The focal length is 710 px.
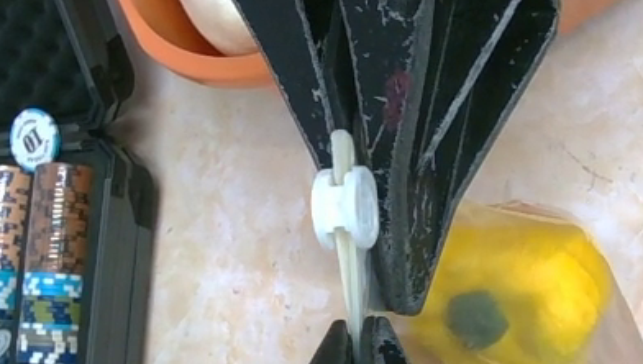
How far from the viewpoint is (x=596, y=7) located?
357mm

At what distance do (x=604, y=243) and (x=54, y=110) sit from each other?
1.146ft

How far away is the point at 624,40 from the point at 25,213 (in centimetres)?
37.4

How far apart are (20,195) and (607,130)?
0.357m

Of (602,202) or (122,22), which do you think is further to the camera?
(122,22)

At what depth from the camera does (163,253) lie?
0.476 m

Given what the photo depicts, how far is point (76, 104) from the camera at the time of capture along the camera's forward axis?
18.43 inches

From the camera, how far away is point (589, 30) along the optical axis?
0.386 metres

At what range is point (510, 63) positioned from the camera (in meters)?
0.165

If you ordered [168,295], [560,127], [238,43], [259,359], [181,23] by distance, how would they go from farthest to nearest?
[168,295] → [259,359] → [560,127] → [181,23] → [238,43]

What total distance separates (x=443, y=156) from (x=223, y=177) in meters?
0.323

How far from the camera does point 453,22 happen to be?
0.152m

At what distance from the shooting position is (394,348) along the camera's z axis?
125mm

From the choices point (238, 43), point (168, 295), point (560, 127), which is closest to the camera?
point (238, 43)

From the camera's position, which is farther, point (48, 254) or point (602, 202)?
point (48, 254)

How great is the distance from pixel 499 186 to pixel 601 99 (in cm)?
7.0

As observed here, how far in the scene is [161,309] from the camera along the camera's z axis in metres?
0.466

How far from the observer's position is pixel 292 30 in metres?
0.130

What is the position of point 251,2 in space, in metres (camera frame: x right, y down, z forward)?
(-0.012, -0.032, 0.130)

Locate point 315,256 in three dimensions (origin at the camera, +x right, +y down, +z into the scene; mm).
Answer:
(-3, 45, 426)

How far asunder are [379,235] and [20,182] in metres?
0.381

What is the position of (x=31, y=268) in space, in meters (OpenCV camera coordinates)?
(-0.172, 0.052, 0.430)

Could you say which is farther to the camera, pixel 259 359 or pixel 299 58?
pixel 259 359
